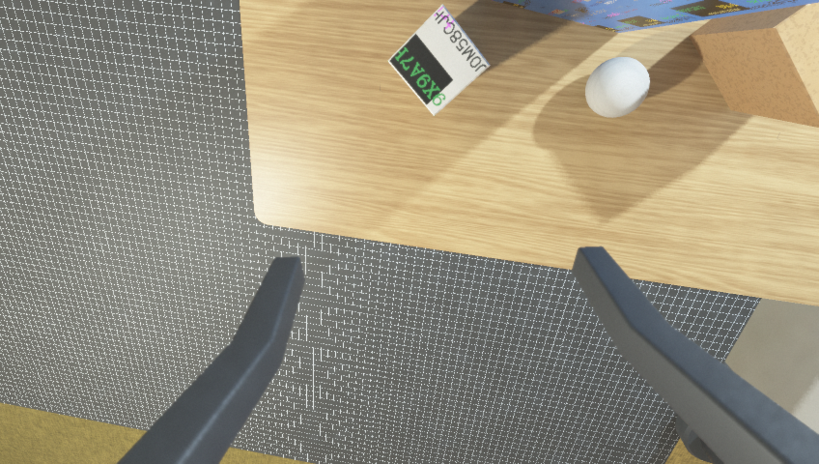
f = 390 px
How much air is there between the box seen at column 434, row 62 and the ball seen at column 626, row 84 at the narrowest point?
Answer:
approx. 8 cm
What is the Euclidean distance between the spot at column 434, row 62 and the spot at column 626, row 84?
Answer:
approx. 15 cm
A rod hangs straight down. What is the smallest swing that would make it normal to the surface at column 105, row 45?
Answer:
approx. 0 deg
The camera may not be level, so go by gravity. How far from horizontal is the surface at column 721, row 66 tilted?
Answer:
approx. 90 deg
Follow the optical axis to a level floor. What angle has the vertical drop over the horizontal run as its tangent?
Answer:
approx. 65 deg
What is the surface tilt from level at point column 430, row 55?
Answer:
approx. 0 deg
